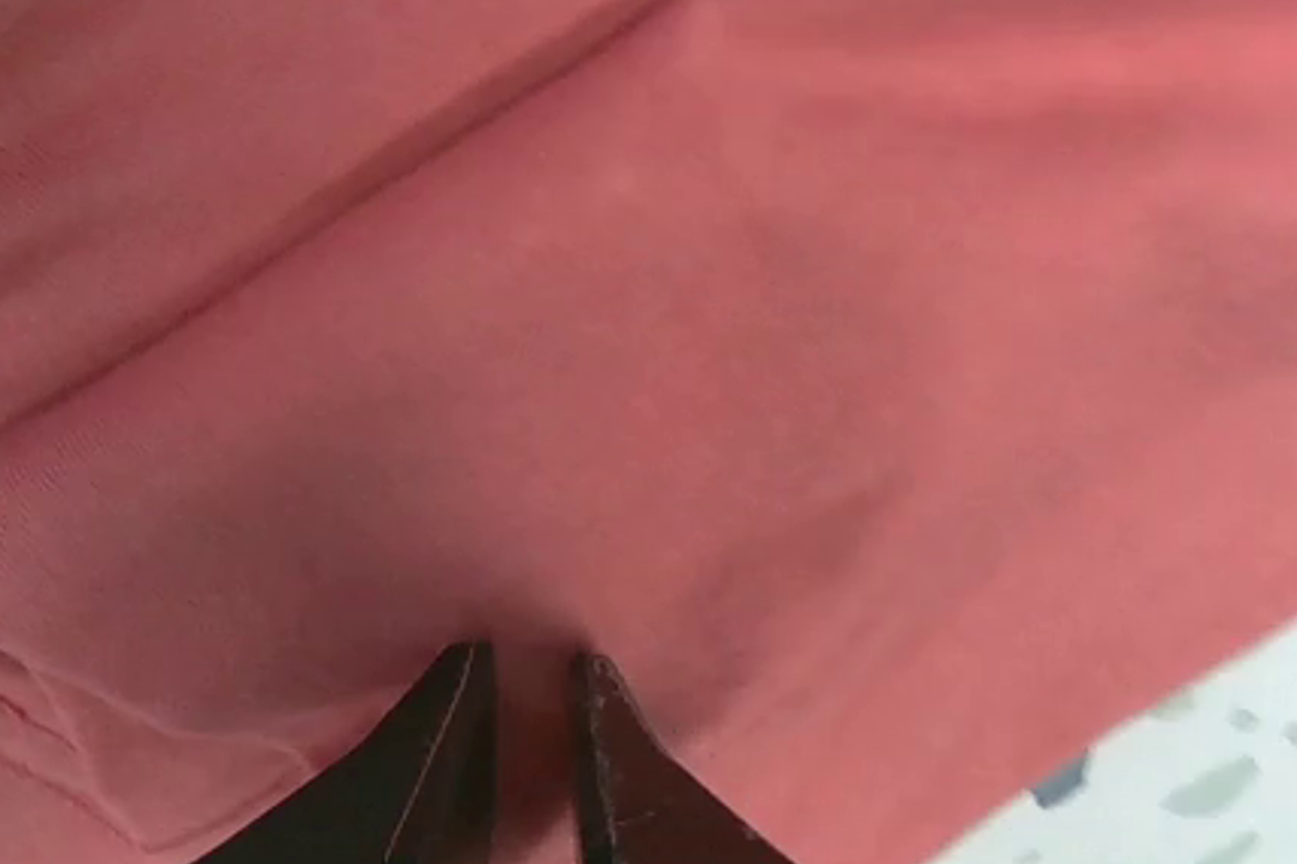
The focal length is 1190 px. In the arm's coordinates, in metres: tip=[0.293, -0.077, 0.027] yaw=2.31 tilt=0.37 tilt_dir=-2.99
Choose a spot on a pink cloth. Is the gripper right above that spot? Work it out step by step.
Pink cloth: at (868, 237)
Where the gripper would land: (526, 658)
Error right in the image ≈ 0.044 m
Error up in the image ≈ 0.049 m
Image right, in the arm's axes = (cos(yaw), sin(yaw)) = (cos(2.31), sin(2.31)) = (-0.674, 0.739)
Image up, in the arm's axes = (-sin(yaw), cos(yaw)) = (-0.739, -0.674)
Move = error right × image right + error up × image up = 0.044 × (-0.674, 0.739) + 0.049 × (-0.739, -0.674) = (-0.066, -0.001) m
New position = tip + move = (0.293, -0.077) + (-0.066, -0.001) = (0.227, -0.078) m
Distance to move = √((-0.066)² + (-0.001)²) = 0.066 m
Lined up (within 0.02 m)? 0.066 ≥ 0.02, so no
